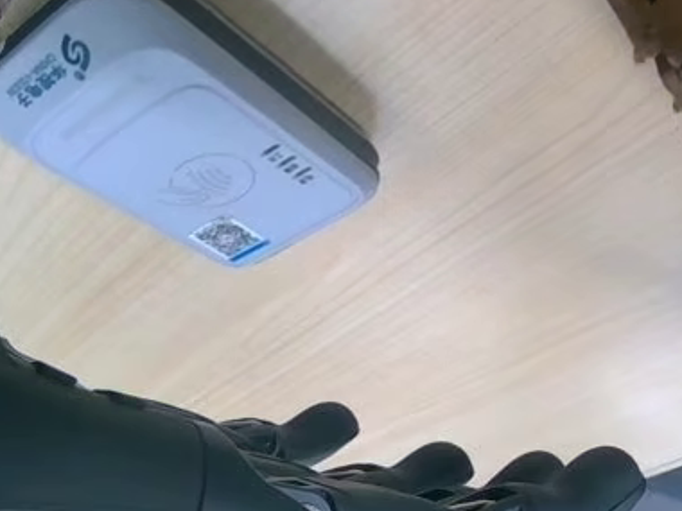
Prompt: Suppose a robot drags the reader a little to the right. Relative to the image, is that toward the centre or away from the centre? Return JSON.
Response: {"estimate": "toward the centre"}

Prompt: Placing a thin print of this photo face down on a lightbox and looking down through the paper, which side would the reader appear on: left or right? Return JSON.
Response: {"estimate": "right"}

